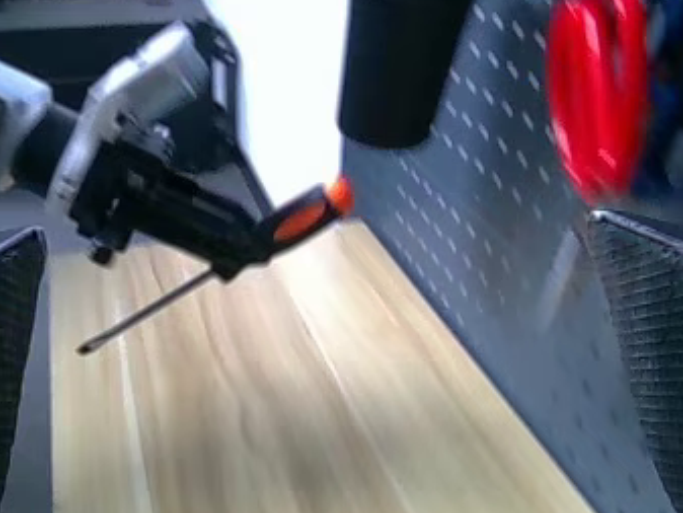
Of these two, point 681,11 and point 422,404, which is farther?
point 422,404

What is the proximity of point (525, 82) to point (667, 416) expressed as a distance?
0.401 meters

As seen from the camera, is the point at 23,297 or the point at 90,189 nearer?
the point at 23,297

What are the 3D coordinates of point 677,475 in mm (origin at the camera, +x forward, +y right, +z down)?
(93, 36, 24)

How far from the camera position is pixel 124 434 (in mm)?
490

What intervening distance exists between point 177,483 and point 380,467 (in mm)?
118

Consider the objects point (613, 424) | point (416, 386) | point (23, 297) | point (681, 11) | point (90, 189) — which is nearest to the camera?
point (23, 297)

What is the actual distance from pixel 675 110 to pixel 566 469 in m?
0.262

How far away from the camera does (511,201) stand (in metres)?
0.521

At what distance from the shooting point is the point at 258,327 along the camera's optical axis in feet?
1.955

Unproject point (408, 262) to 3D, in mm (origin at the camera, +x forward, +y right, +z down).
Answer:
(704, 56, 4)

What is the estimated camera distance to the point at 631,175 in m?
0.324

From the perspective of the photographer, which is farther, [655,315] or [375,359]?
[375,359]

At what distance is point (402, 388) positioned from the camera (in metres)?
0.545

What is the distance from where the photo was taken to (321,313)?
616 mm

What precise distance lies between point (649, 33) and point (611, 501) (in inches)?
10.45

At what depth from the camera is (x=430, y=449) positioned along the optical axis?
1.639 feet

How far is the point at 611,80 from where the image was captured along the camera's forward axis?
309 mm

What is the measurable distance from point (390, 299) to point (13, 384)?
1.816ft

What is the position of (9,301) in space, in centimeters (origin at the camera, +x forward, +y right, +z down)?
(8.8, -3.8, 0.5)

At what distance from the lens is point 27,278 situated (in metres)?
0.095

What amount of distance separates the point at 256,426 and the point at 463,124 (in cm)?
24.6

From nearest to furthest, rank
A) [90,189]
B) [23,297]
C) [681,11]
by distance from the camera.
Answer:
[23,297] < [681,11] < [90,189]
